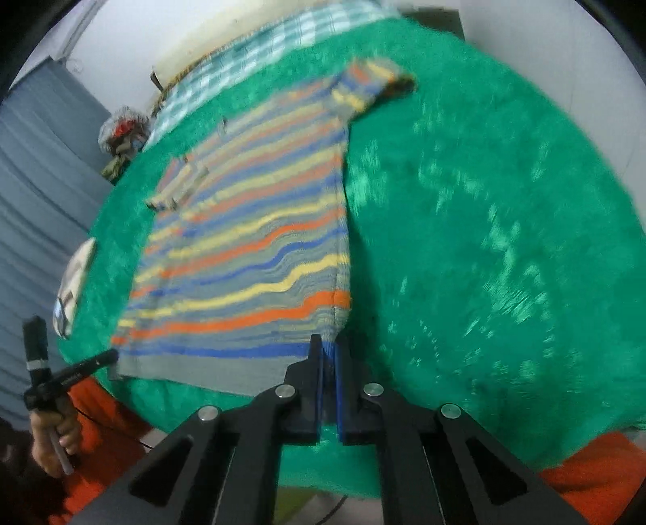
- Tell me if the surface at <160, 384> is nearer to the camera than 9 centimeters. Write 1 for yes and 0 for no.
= 0
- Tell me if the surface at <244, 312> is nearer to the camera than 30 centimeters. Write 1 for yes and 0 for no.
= 1
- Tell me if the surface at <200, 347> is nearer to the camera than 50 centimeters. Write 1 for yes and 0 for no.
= 1
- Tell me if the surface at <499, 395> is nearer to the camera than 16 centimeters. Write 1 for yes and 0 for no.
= 1
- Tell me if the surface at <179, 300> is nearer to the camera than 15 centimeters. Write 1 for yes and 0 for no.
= 0
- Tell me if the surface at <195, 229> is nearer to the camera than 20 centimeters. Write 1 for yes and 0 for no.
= 0
